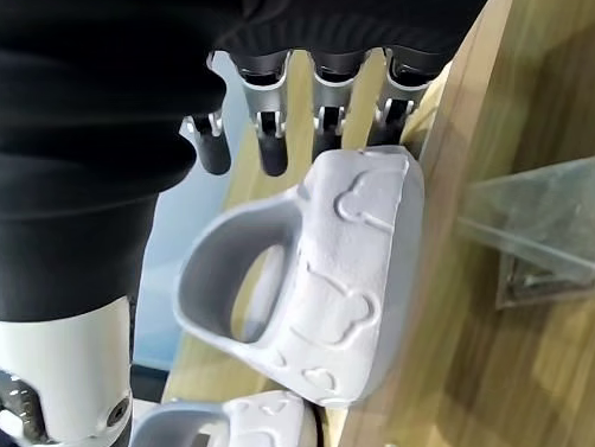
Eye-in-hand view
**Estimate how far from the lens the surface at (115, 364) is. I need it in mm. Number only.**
82

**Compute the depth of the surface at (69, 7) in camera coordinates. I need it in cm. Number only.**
4.4

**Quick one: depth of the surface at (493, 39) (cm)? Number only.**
13.2

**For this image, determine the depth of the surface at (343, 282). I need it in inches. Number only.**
4.1

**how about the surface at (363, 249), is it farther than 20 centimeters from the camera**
No

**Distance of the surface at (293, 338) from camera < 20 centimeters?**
Yes

